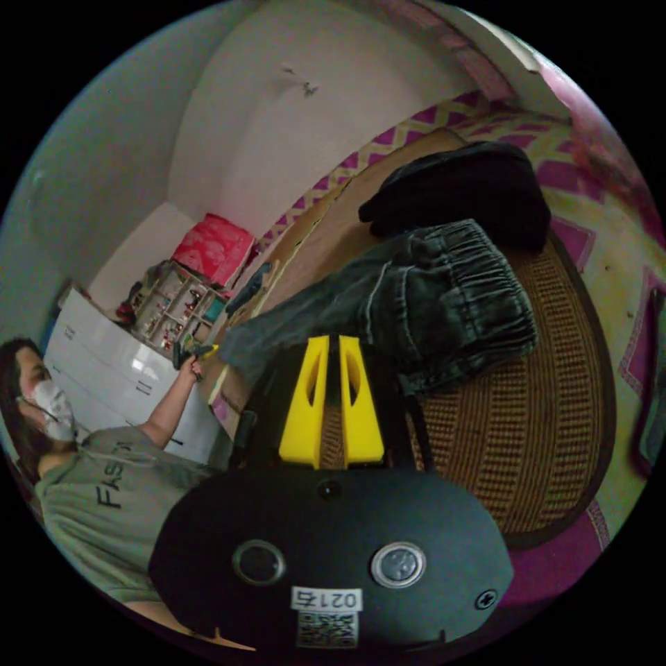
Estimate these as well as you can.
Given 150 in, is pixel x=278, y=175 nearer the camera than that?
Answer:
Yes.
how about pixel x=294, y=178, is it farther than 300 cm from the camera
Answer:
No.
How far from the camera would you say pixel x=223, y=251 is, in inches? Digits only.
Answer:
104.0
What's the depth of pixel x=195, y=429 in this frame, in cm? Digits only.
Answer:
209.3
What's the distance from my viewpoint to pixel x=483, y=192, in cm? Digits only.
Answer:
19.2
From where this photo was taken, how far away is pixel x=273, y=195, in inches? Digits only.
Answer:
81.8
